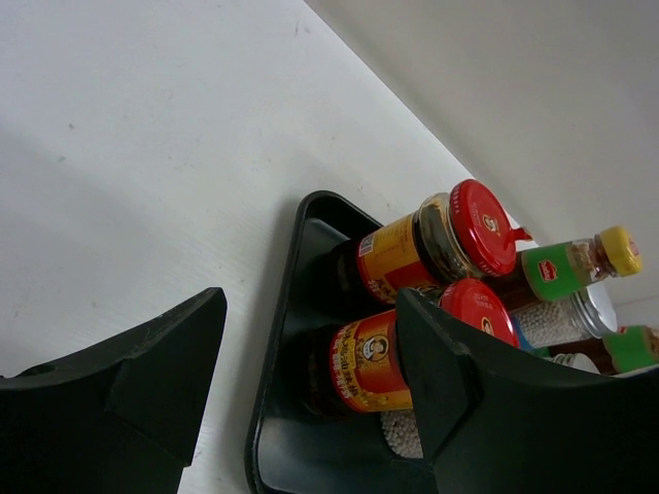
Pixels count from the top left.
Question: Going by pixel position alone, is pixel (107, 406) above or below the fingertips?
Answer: below

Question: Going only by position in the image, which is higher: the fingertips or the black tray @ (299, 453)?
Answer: the fingertips

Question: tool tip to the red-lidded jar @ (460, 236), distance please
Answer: roughly 129 millimetres

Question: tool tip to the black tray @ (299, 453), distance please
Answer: roughly 161 millimetres

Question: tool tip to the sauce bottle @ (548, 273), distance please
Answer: roughly 210 millimetres

